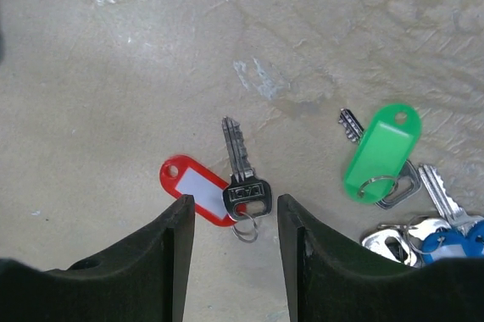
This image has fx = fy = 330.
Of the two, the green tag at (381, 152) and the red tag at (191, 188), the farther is the red tag.
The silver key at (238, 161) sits 0.166 metres from the camera.
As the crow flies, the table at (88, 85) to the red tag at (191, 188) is 0.074 metres.
